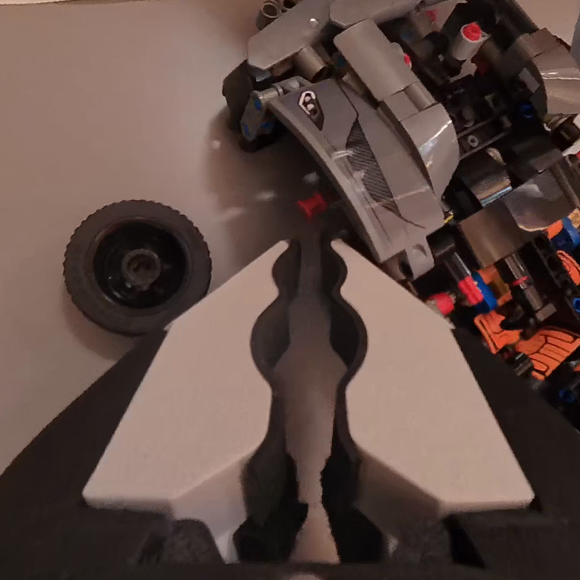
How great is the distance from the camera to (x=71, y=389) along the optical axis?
147mm

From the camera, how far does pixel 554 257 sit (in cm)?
14.8

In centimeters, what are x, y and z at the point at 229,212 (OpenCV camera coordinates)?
(-2.1, -2.8, 16.7)

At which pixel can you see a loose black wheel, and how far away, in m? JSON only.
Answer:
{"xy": [137, 267], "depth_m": 0.149}

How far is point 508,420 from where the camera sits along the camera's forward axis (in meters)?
0.074

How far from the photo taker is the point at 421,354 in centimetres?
8.8

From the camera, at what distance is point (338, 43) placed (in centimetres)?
12.9

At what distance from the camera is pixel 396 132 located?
0.125 m

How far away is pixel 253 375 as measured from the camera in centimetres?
8.4

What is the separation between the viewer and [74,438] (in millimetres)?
73

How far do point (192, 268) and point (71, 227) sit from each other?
0.143 feet

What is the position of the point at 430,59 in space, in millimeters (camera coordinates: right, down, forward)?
(45, -74, 144)
